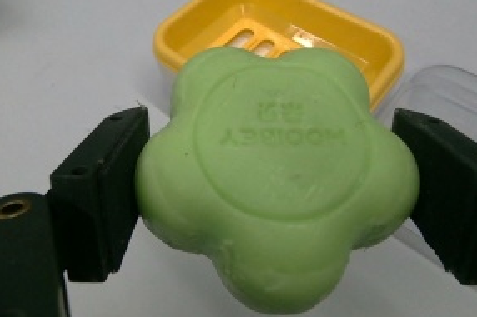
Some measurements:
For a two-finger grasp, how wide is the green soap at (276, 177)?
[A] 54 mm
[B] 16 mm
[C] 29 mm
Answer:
A
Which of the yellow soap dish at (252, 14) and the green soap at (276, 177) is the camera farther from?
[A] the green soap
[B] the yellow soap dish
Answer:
B
